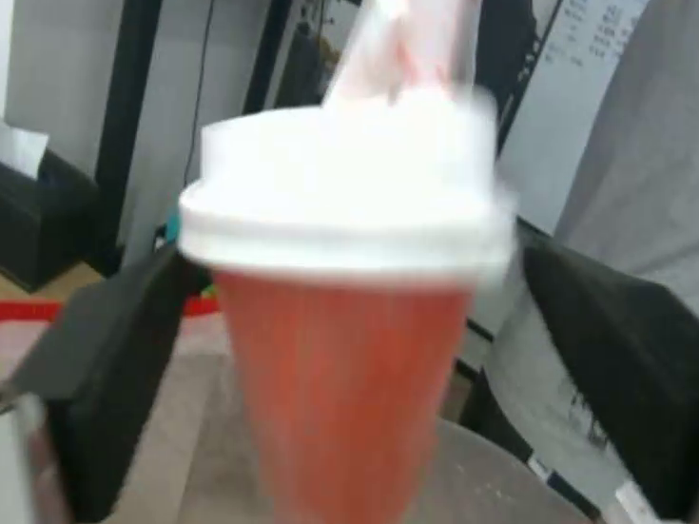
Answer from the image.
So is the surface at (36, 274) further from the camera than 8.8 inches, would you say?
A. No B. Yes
B. Yes
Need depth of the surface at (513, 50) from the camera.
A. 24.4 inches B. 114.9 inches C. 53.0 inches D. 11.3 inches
C. 53.0 inches
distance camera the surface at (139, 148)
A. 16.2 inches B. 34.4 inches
B. 34.4 inches
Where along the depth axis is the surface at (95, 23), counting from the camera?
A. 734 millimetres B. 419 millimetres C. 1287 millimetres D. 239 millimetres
A. 734 millimetres
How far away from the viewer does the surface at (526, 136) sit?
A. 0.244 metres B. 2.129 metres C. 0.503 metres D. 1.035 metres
B. 2.129 metres
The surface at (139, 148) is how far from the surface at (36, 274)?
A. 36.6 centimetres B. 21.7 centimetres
A. 36.6 centimetres
